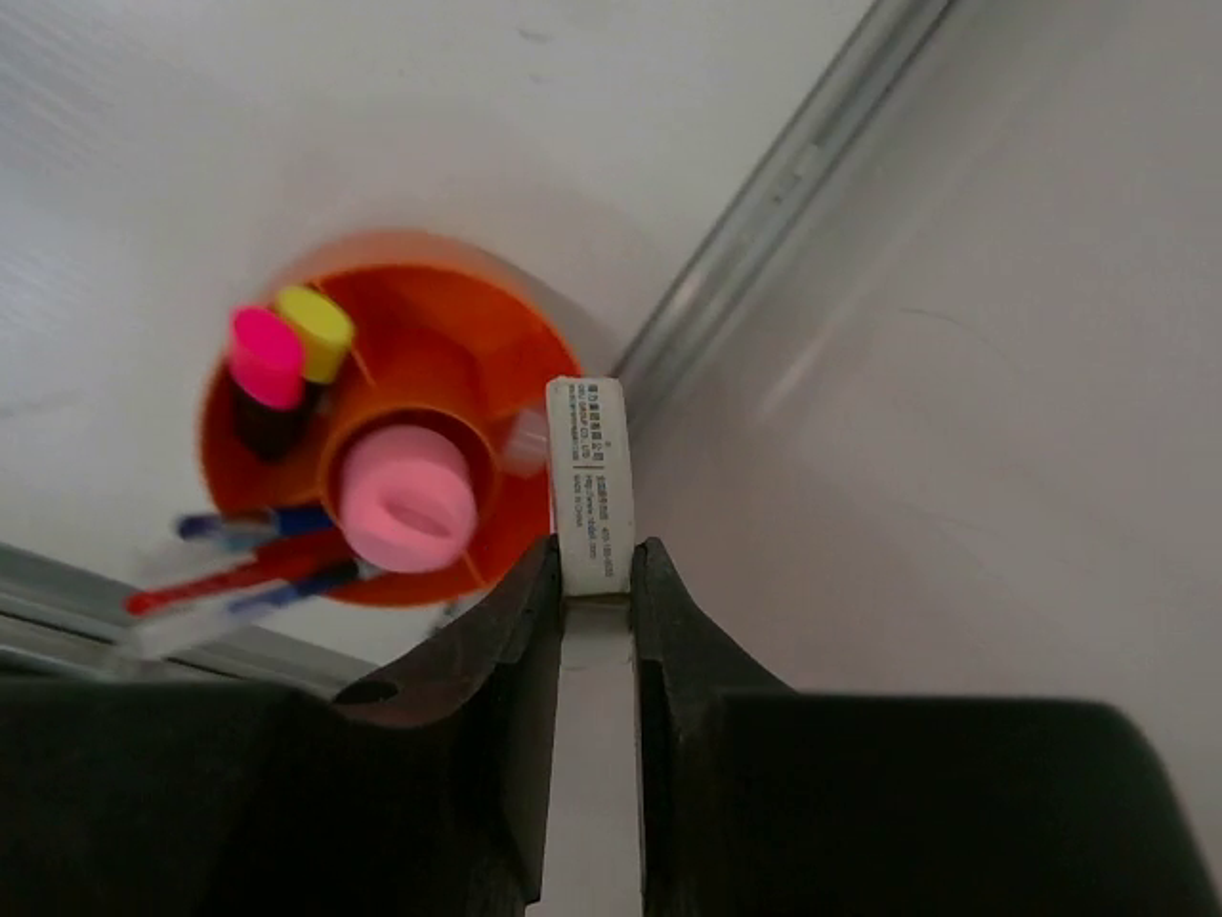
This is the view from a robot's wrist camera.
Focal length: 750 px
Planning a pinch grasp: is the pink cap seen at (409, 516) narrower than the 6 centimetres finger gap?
Yes

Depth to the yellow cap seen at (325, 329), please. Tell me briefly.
That's 25.0 centimetres.

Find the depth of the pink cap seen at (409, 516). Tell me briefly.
23.3 centimetres from the camera.

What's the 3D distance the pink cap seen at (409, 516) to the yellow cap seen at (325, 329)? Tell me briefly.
approx 7.1 centimetres

